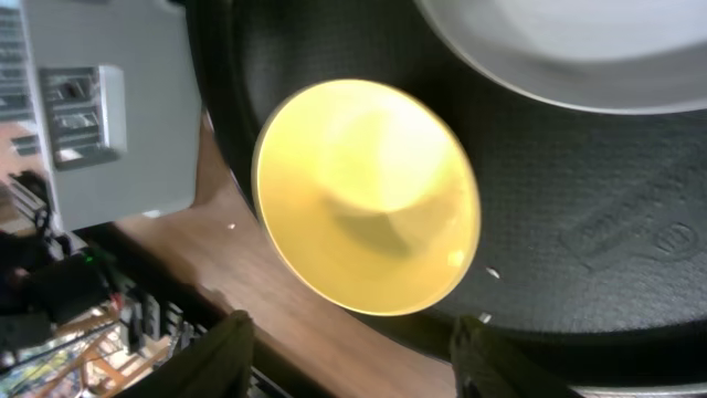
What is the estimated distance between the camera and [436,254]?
0.643 feet

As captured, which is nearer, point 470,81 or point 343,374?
point 470,81

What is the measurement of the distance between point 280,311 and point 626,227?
0.256m

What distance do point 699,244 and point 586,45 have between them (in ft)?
0.323

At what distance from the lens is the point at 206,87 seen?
23.7cm

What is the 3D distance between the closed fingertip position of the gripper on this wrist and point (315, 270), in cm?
11.7

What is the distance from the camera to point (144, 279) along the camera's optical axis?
37.0 centimetres

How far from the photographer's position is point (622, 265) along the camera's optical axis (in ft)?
0.556

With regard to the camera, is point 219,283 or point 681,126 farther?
point 219,283

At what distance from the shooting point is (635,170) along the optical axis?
0.509 ft

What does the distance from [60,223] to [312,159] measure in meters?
0.169

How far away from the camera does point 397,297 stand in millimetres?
192

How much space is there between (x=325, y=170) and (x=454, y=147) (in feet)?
0.317

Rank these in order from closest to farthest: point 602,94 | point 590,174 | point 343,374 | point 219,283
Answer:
point 602,94
point 590,174
point 343,374
point 219,283

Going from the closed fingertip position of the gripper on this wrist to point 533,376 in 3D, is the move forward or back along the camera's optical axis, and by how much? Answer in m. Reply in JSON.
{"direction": "back", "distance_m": 0.034}

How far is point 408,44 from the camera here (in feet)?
0.604

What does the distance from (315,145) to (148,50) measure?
123mm

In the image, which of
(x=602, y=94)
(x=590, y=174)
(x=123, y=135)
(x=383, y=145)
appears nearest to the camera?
(x=602, y=94)

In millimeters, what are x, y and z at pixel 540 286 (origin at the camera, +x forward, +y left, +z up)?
(192, -102, -48)

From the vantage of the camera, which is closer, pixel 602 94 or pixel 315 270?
pixel 602 94

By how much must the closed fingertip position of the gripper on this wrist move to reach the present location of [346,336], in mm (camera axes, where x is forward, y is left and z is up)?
(189, 3, -75)

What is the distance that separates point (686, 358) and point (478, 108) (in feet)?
0.488

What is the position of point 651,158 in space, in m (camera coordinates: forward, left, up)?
(0.151, -0.128, 0.017)

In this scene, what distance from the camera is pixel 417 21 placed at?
178mm

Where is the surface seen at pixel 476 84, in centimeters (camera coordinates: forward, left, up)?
(17.5, -6.2, 5.6)

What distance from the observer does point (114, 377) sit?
2.128 metres

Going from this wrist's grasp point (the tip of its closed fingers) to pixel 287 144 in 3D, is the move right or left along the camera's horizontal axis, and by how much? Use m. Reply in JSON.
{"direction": "left", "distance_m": 0.034}
